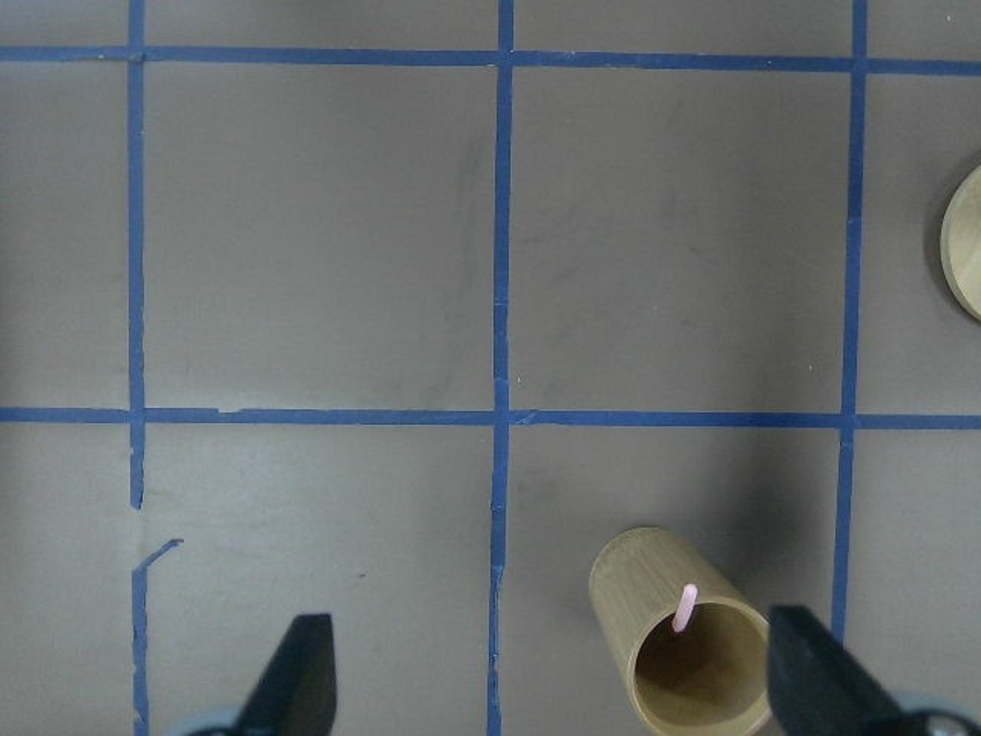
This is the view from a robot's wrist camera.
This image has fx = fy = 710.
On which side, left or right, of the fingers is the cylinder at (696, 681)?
right
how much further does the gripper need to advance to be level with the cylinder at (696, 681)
25.3 cm in the pointing direction.
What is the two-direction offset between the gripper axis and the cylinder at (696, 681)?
Go 11.0 cm to the right and 16.0 cm down.
